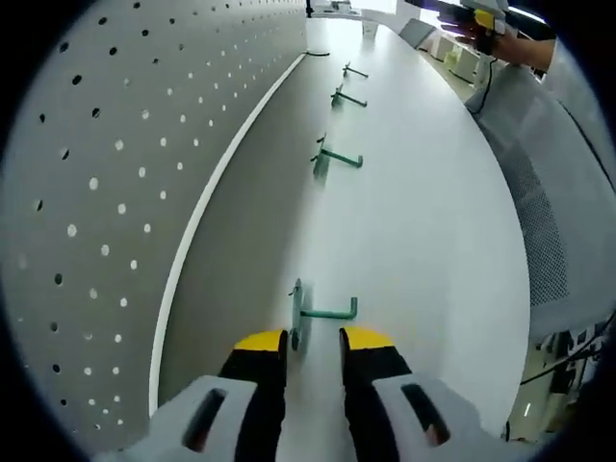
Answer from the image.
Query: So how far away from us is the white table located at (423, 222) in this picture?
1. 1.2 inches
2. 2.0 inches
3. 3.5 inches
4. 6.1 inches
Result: 4
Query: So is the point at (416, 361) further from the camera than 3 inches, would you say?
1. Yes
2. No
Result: 1
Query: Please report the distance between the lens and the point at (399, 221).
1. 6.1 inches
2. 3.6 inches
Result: 1
